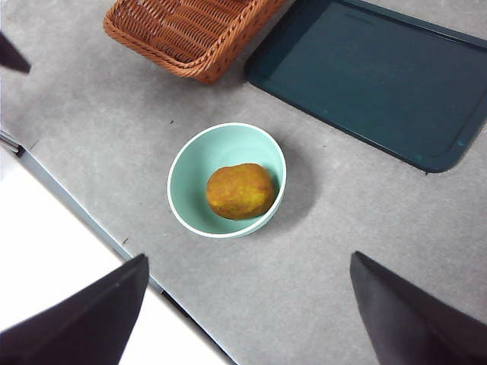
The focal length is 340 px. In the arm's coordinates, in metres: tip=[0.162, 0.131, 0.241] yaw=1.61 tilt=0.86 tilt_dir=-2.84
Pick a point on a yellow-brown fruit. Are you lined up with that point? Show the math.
Yellow-brown fruit: at (240, 191)
Spot straight below the gripper: (317, 316)
Gap right in the picture ≈ -0.059 m
Gap up in the picture ≈ 0.108 m
Picture right, in the arm's axes = (cos(yaw), sin(yaw)) = (cos(1.61), sin(1.61)) = (-0.039, 0.999)
Picture up, in the arm's axes = (-sin(yaw), cos(yaw)) = (-0.999, -0.039)
Move = gap right × picture right + gap up × picture up = -0.059 × (-0.039, 0.999) + 0.108 × (-0.999, -0.039) = (-0.106, -0.063) m
Target = tip + move = (0.162, 0.131) + (-0.106, -0.063) = (0.056, 0.068) m
Length of the move = √((-0.106)² + (-0.063)²) = 0.123 m
Lined up (within 0.02 m)? 0.123 ≥ 0.02, so no
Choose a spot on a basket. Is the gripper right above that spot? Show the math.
Basket: at (183, 31)
Spot straight below the gripper: (317, 316)
Gap right in the picture ≈ -0.152 m
Gap up in the picture ≈ 0.371 m
Picture right, in the arm's axes = (cos(yaw), sin(yaw)) = (cos(1.61), sin(1.61)) = (-0.039, 0.999)
Picture up, in the arm's axes = (-sin(yaw), cos(yaw)) = (-0.999, -0.039)
Move = gap right × picture right + gap up × picture up = -0.152 × (-0.039, 0.999) + 0.371 × (-0.999, -0.039) = (-0.365, -0.166) m
Target = tip + move = (0.162, 0.131) + (-0.365, -0.166) = (-0.203, -0.035) m
Length of the move = √((-0.365)² + (-0.166)²) = 0.401 m
Lined up (within 0.02 m)? 0.401 ≥ 0.02, so no
